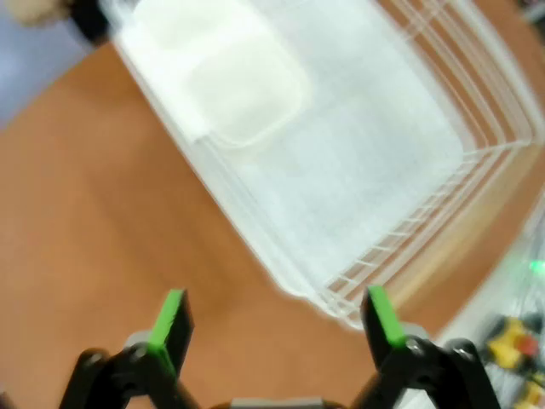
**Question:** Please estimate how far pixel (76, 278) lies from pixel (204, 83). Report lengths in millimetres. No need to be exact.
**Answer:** 273

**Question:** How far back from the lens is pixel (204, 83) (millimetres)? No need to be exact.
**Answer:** 336

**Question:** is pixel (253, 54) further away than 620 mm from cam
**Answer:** No.

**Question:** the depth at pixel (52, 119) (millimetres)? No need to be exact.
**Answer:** 312

